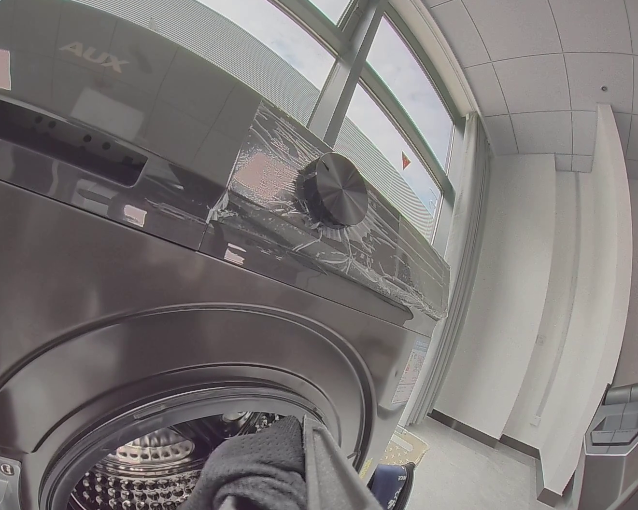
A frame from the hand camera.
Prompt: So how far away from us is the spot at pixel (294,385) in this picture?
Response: It's 20.7 centimetres away.

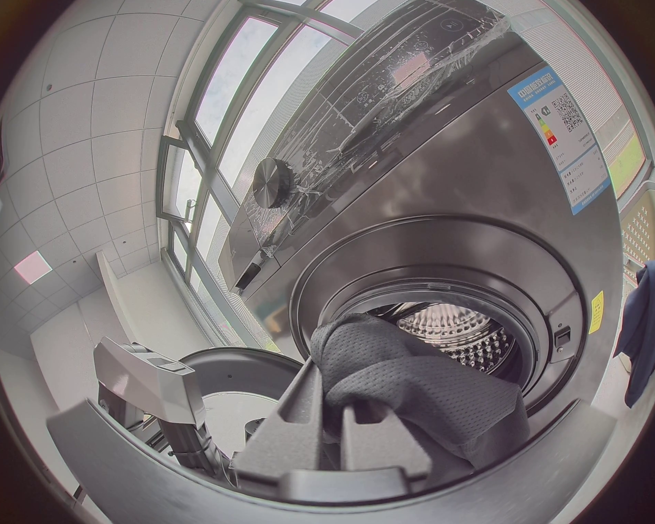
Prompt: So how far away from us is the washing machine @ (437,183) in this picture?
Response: It's 11.9 centimetres away.

